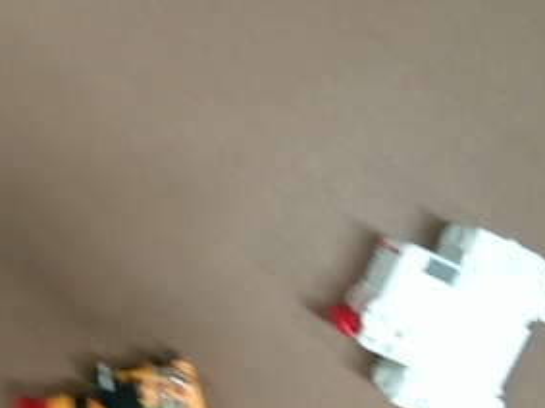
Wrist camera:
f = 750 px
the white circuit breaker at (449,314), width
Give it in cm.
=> I'd say 6.9 centimetres.
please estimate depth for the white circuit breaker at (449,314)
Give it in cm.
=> Maybe 29.2 centimetres.
